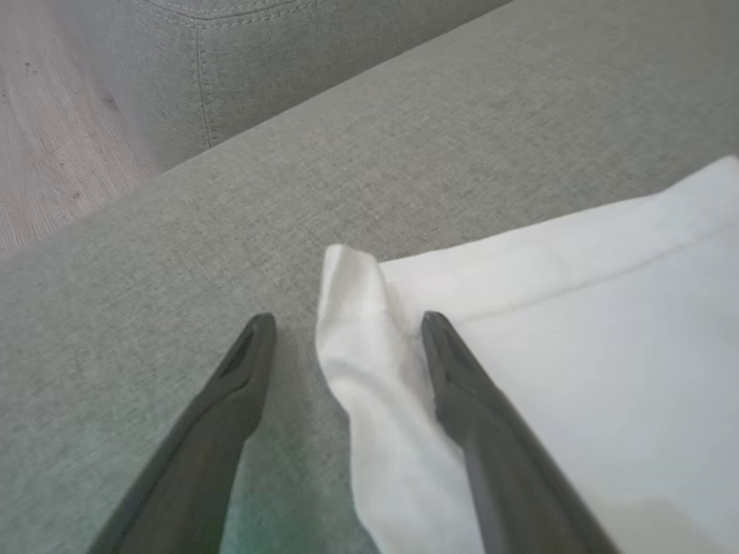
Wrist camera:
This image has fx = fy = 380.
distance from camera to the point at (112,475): 88 mm
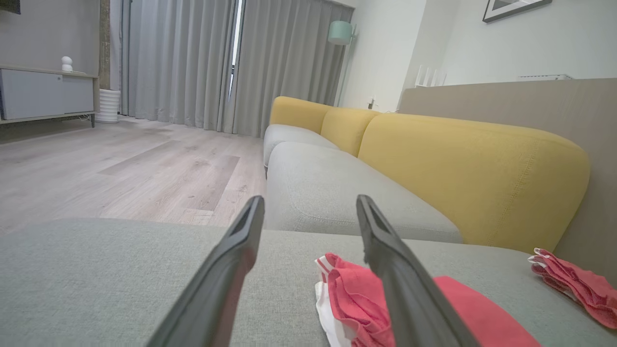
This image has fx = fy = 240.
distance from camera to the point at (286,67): 3349 mm
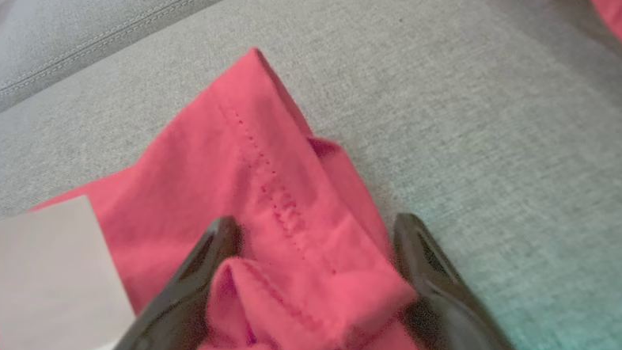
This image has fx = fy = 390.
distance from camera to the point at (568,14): 127 mm
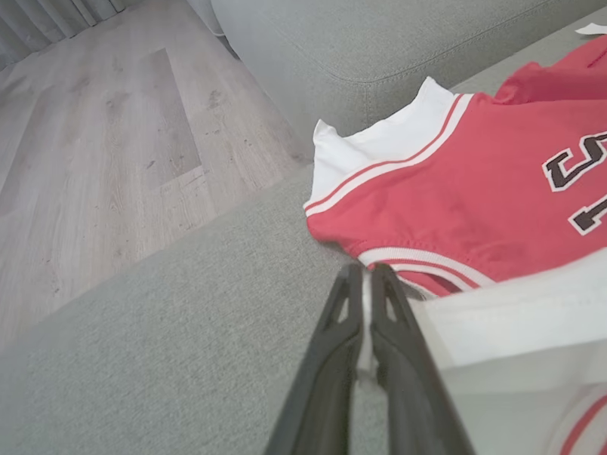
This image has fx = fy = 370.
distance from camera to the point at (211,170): 1080 mm
